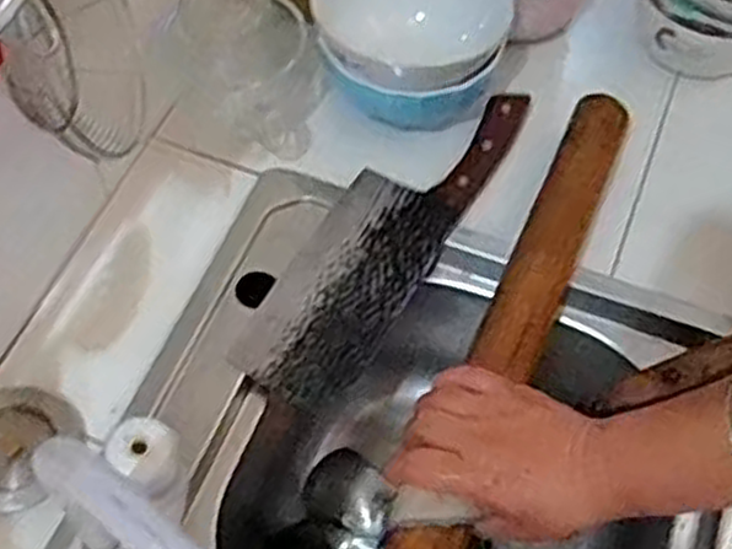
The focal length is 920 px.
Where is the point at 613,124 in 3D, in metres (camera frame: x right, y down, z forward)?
(0.179, -0.108, 0.675)

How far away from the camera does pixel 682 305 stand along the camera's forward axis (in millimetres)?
640

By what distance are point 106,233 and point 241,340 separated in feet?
0.467

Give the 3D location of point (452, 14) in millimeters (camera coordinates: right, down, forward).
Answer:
(66, -199, 715)

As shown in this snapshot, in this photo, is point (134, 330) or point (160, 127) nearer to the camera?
point (134, 330)

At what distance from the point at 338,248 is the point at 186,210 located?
11.8 centimetres

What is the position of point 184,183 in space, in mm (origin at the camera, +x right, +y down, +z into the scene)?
(-138, -69, 706)

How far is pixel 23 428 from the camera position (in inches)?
24.10

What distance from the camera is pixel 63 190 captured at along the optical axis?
0.683 meters

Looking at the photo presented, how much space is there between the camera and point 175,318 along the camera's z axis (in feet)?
2.143

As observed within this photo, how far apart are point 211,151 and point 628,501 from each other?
41.2cm

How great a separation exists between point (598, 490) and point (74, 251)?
41.6cm

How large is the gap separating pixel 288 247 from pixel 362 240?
55 mm

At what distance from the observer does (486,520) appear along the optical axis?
0.526 m

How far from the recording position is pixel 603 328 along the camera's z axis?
66.0 centimetres

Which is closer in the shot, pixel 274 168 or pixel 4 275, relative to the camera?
pixel 4 275

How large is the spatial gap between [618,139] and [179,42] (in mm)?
325

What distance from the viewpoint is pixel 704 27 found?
70.0 cm

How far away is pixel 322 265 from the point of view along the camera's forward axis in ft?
2.203

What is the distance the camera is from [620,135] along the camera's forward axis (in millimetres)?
677
